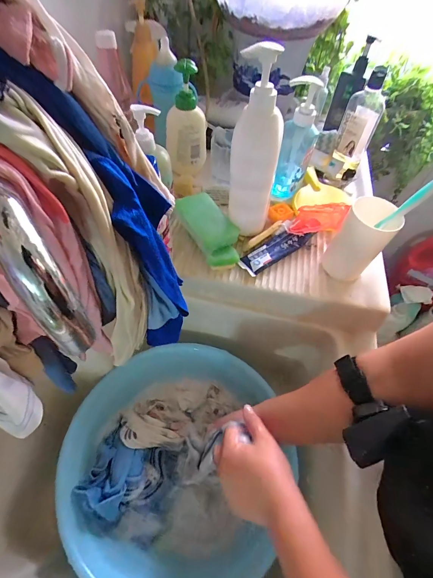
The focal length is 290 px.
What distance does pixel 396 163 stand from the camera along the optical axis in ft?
3.61

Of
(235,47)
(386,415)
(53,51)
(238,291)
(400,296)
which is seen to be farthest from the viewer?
(400,296)

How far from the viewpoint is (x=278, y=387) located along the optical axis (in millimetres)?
608

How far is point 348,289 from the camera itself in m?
0.46

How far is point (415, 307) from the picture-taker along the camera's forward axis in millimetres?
1313

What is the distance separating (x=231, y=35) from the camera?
0.67 metres

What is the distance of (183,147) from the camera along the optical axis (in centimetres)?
54.8

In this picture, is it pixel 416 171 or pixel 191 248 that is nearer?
pixel 191 248

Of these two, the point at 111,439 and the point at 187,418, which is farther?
the point at 187,418

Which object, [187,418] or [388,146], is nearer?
[187,418]

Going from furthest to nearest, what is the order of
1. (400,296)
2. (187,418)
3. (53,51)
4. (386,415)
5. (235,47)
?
(400,296) > (235,47) > (187,418) > (386,415) > (53,51)

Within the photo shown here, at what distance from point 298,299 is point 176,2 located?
693 mm

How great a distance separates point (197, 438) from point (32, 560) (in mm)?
255

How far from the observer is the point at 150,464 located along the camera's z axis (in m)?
0.47

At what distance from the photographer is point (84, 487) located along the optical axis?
1.371 ft

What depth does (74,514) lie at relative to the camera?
1.304 ft

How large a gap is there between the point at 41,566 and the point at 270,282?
1.629 feet

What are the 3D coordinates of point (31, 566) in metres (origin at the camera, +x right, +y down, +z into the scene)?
(-0.238, 0.357, 0.373)

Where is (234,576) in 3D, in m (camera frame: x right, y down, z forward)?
(0.023, 0.372, 0.376)

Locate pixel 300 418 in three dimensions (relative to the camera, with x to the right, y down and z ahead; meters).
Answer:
(0.107, 0.165, 0.370)

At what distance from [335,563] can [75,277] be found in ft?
1.09

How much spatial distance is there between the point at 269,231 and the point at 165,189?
276mm

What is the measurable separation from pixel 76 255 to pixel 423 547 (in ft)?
1.26
